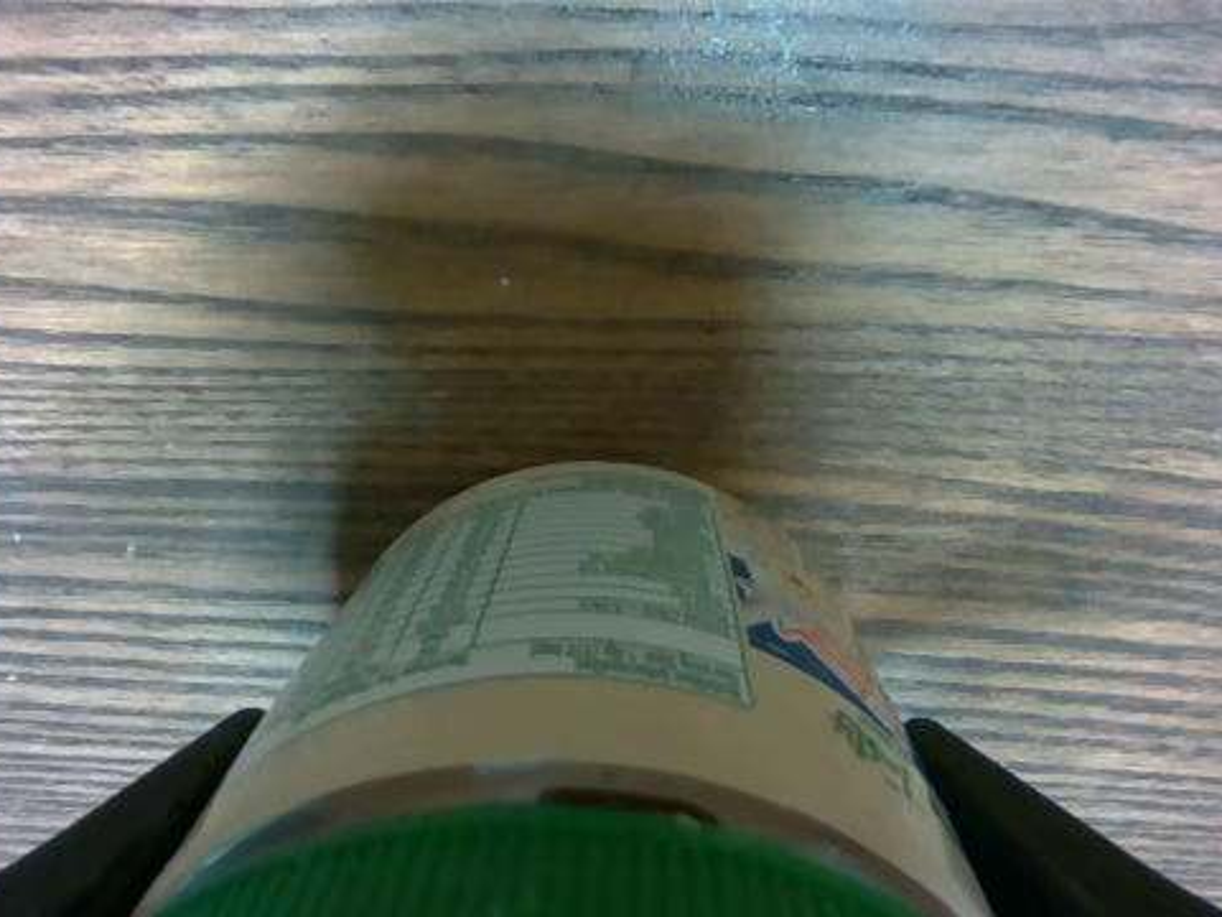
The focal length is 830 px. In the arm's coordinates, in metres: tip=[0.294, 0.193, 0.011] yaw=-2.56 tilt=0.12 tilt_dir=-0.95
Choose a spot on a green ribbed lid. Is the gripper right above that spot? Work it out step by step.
Green ribbed lid: at (510, 862)
Going straight down, the gripper lands at: (608, 670)
Offset right in the picture ~ -0.006 m
Offset up in the picture ~ 0.023 m (as if seen from straight overhead; perspective puts the point's pixel below the landing spot)
Picture right, in the arm's axes = (cos(yaw), sin(yaw)) = (cos(-2.56), sin(-2.56)) = (-0.836, -0.549)
Picture up, in the arm's axes = (-sin(yaw), cos(yaw)) = (0.549, -0.836)
Move = offset right * picture right + offset up * picture up = -0.006 * (-0.836, -0.549) + 0.023 * (0.549, -0.836) = (0.018, -0.016) m
New position = tip + move = (0.294, 0.193) + (0.018, -0.016) = (0.312, 0.177) m
Length of the move = sqrt(0.018**2 + (-0.016)**2) = 0.024 m
Lined up (within 0.02 m)? 0.024 >= 0.02, so no
